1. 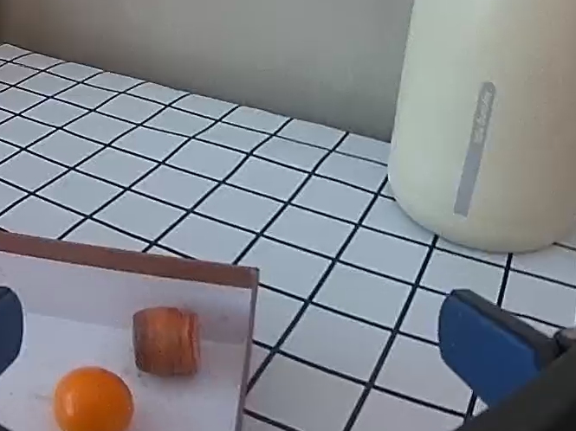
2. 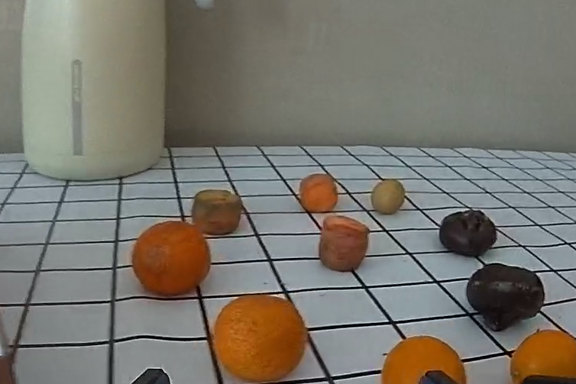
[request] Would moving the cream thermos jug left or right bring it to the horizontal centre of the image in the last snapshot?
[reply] right
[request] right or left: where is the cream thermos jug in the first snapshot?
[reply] right
